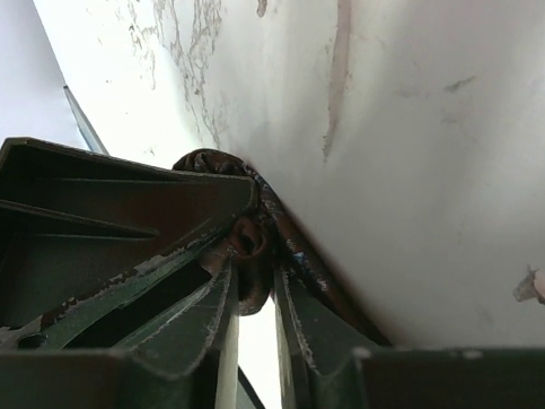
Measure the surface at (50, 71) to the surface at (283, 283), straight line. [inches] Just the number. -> 27.3
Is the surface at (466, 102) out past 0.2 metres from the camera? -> No.
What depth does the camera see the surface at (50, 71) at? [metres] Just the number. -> 0.679
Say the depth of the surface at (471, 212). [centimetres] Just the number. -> 7.8
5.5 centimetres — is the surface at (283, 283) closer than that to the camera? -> No.
